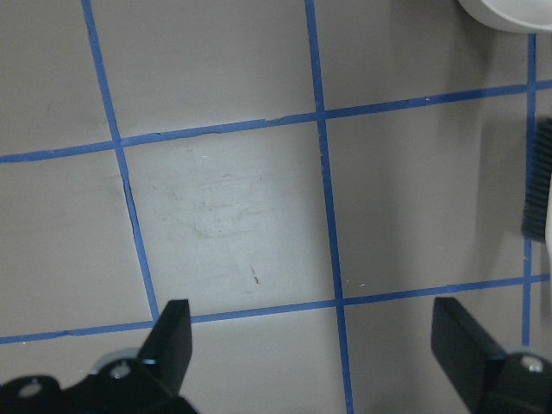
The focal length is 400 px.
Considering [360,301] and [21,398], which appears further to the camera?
[360,301]

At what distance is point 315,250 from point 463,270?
190 mm

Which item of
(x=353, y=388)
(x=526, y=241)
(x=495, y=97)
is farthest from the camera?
(x=353, y=388)

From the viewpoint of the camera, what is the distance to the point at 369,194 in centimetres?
48.6

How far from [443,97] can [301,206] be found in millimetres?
206

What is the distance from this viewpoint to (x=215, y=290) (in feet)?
1.69

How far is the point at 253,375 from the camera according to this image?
547 millimetres

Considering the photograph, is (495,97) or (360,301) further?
(360,301)

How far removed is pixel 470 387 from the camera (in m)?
0.11

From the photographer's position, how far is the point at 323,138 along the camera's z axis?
0.47m

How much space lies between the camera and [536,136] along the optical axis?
0.47 m

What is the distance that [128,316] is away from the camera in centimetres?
52.5

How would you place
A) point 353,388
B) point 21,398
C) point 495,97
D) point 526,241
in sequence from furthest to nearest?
point 353,388 > point 526,241 > point 495,97 > point 21,398

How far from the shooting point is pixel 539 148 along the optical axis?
0.47 metres

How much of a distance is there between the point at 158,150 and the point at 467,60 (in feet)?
1.20

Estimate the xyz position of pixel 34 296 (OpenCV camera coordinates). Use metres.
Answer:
(-0.321, 0.116, 0.518)

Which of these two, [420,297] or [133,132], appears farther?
[420,297]

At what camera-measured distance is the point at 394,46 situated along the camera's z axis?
0.45 metres

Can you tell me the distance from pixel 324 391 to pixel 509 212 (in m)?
0.34

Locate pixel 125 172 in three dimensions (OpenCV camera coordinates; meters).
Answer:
(-0.187, -0.039, 0.479)

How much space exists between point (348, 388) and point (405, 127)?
356mm

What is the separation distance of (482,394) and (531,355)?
0.02 metres

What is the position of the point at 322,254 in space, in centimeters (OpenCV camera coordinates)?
(4.9, 6.1, 50.5)
